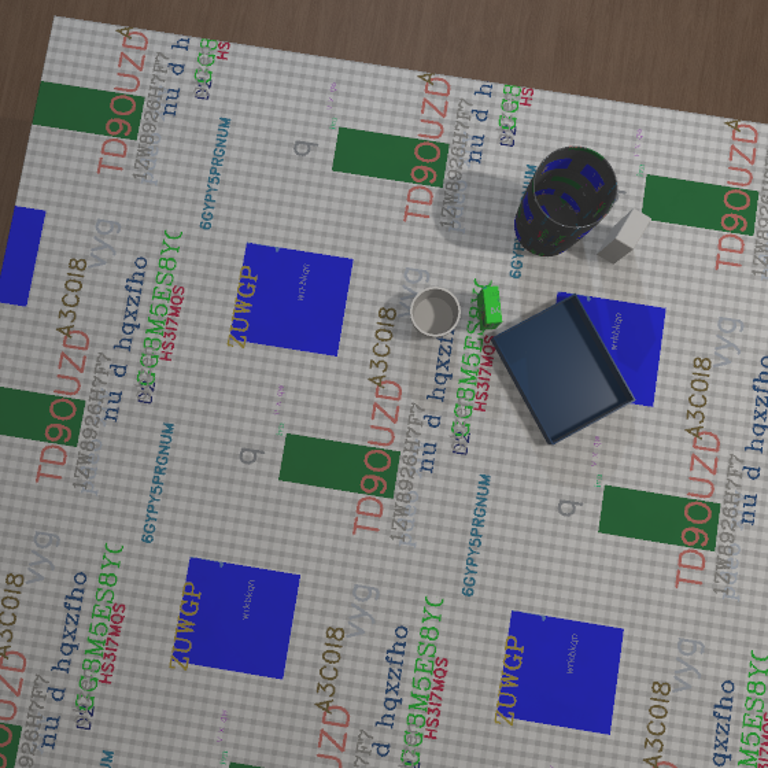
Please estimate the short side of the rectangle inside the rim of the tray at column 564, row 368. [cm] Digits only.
10.5
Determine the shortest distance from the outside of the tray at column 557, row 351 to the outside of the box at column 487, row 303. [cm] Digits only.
0.8
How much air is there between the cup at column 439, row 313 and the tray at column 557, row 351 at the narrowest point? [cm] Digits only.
4.5
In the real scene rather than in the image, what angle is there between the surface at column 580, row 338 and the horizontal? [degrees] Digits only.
1
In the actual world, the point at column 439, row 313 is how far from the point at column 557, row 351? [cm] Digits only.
14.6
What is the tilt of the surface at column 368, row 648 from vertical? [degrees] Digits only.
90
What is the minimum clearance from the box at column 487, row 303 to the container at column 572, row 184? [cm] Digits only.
6.7
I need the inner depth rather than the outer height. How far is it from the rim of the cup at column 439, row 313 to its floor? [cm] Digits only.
3.3
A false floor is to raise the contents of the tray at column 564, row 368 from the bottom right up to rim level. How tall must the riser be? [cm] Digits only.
2.0
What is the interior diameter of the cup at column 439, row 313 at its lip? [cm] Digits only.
5.2
